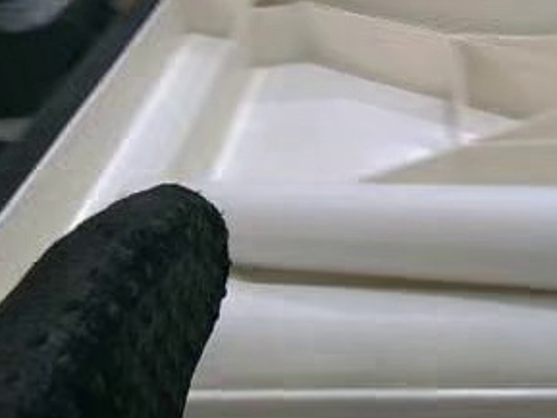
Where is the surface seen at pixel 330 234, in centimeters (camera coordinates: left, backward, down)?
(-1.5, -22.4, 0.7)

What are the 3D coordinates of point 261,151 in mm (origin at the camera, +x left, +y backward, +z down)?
(7, -356, -26)

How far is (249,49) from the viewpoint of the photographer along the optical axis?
0.424m

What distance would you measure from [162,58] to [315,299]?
0.721 ft

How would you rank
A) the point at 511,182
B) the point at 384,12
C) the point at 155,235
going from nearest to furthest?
the point at 155,235, the point at 511,182, the point at 384,12

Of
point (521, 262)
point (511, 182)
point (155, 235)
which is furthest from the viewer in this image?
point (511, 182)

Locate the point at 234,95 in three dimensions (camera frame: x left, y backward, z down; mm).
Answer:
(21, -389, -55)

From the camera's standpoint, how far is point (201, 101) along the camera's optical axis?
1.194ft

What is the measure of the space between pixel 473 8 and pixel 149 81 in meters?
0.174

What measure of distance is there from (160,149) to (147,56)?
8.3 cm

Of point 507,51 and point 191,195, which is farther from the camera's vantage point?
point 507,51

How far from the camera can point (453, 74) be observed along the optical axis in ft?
1.208

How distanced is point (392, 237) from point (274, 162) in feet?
0.447

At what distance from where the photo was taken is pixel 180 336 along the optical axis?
89 millimetres

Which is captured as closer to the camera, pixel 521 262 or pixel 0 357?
pixel 0 357

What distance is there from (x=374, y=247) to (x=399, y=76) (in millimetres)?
191

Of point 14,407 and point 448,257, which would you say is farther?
point 448,257

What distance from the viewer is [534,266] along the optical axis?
0.676ft

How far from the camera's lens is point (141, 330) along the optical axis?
79mm

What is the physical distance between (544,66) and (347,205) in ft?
0.555

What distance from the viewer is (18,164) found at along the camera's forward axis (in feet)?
1.156

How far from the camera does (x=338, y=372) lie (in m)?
0.199

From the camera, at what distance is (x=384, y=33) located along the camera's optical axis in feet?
1.299
